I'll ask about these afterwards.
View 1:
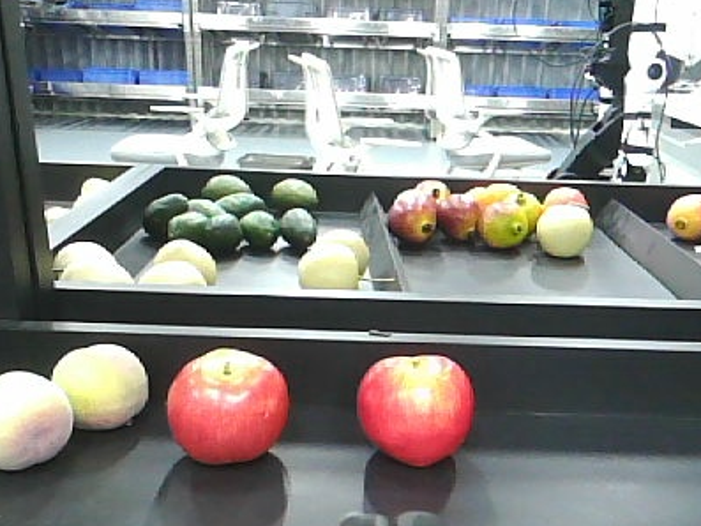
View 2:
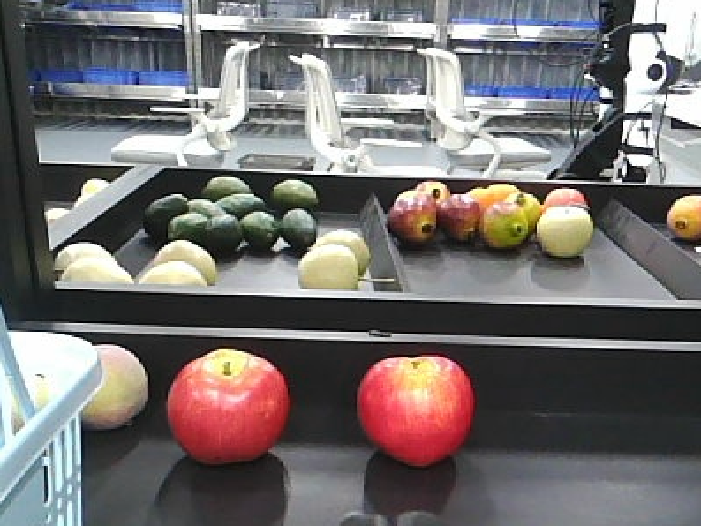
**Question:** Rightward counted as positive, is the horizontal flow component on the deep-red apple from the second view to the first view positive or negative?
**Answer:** Negative

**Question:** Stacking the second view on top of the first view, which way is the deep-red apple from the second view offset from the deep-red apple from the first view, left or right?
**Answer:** Right

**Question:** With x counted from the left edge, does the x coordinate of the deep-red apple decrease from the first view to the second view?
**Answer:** No

